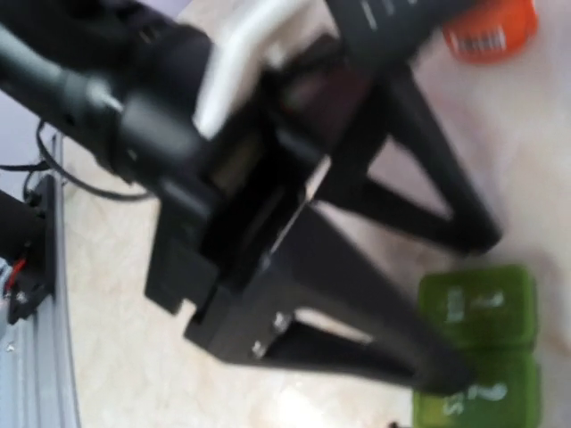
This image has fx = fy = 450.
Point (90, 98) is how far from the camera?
0.130 metres
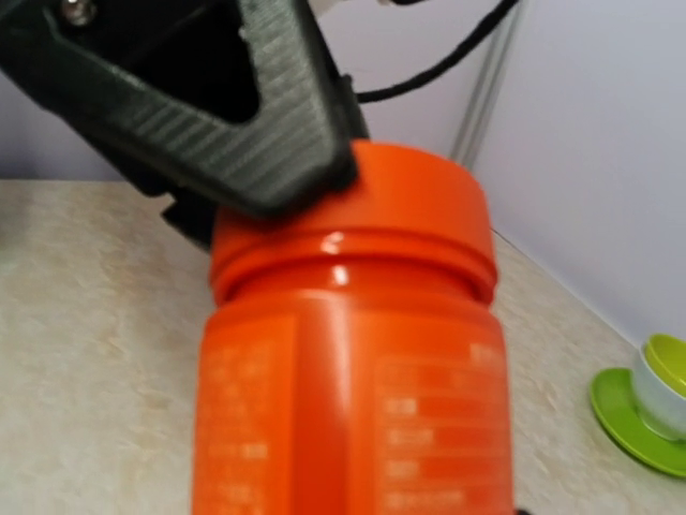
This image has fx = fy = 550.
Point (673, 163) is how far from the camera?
0.617 metres
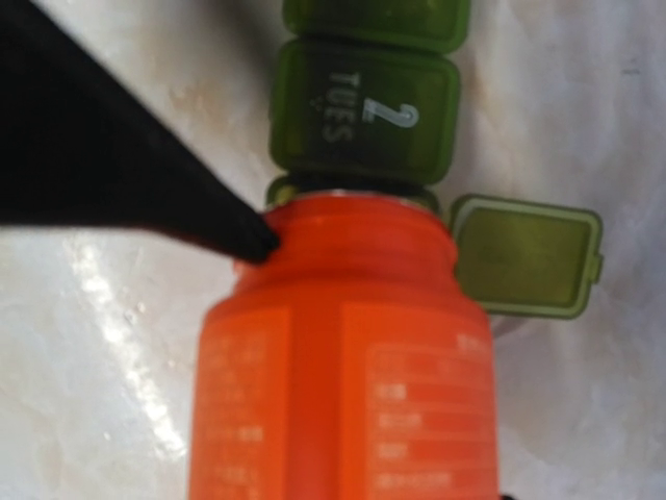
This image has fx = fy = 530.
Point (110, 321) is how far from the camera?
0.141 metres
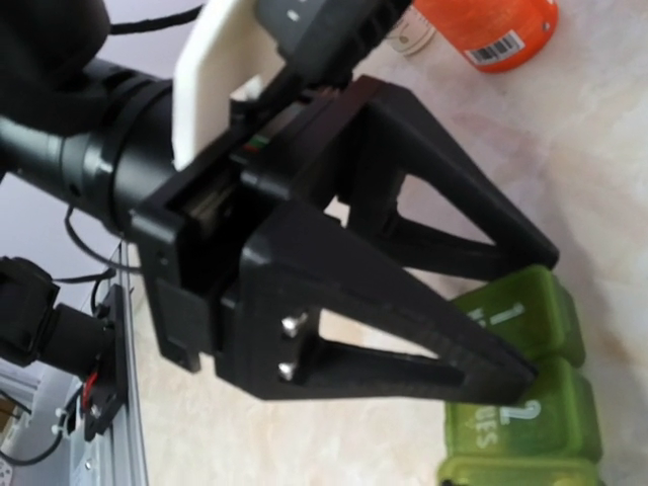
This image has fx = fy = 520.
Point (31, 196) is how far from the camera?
0.626 metres
